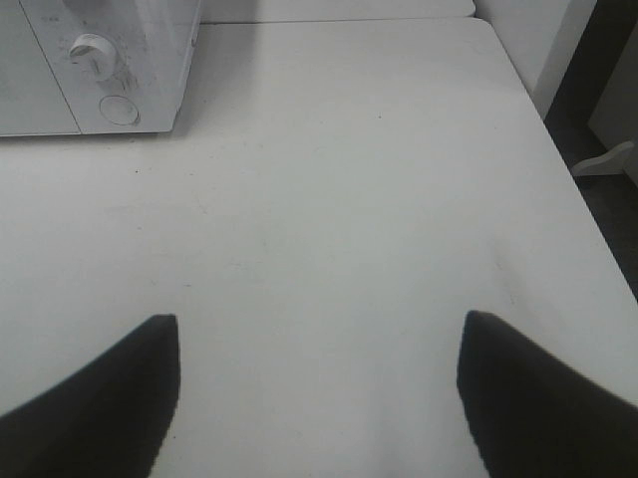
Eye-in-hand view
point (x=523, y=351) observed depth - 96 mm
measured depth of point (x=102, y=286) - 411 mm
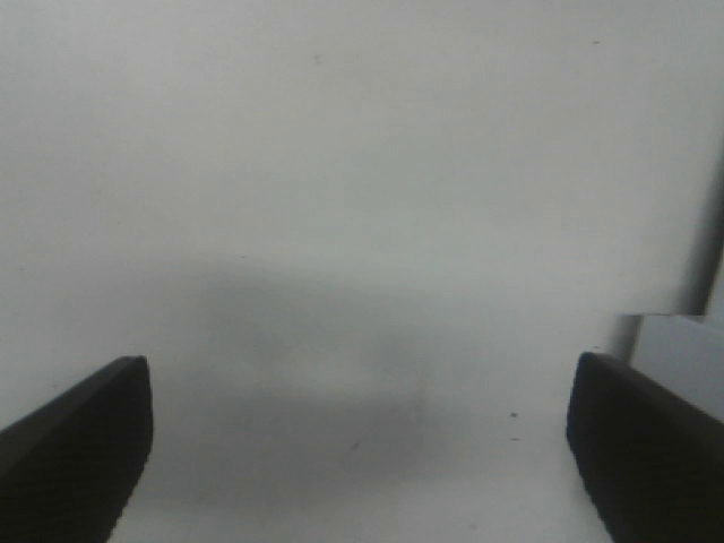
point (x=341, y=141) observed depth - 208 mm
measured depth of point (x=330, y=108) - 205 mm
